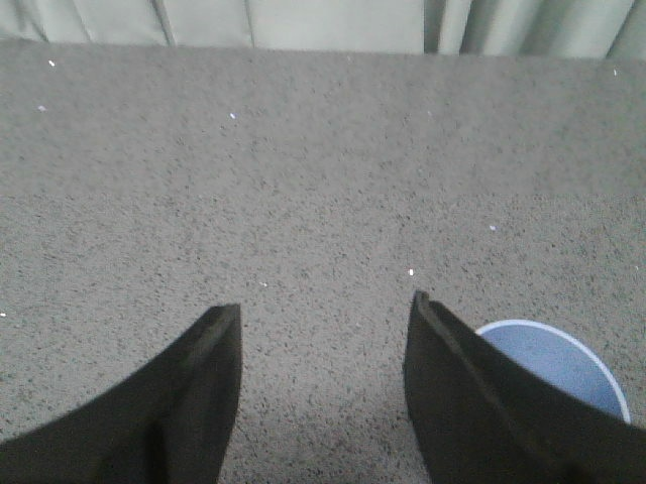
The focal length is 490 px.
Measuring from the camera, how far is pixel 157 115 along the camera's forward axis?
0.49 m

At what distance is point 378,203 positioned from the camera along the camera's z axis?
1.405 ft

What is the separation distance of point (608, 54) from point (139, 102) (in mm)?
544

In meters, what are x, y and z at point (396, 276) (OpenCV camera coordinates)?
(0.056, 0.044, 0.382)

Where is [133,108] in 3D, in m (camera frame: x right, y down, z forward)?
(-0.189, -0.111, 0.496)

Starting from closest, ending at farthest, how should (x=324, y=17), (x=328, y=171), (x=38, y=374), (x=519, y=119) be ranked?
(x=38, y=374), (x=328, y=171), (x=519, y=119), (x=324, y=17)

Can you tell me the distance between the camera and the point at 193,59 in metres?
0.55

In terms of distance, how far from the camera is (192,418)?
0.08 m

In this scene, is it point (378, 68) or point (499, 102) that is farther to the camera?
point (378, 68)

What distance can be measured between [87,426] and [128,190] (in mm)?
389

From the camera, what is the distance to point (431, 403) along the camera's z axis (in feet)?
0.34

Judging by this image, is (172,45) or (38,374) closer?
(38,374)

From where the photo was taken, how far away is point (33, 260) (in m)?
0.38

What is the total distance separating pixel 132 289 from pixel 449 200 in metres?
0.27

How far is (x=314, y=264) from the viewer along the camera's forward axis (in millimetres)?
387

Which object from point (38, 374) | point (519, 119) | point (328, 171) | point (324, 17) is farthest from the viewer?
point (324, 17)

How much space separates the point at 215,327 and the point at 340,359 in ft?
0.82

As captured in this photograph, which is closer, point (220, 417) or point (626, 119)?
point (220, 417)

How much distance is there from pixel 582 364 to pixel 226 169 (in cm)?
31.8

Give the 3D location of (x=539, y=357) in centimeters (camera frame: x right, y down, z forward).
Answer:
(11.2, 7.2, 25.9)

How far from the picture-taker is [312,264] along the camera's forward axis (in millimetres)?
387

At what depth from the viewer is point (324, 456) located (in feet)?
0.99

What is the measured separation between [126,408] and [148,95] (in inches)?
19.19
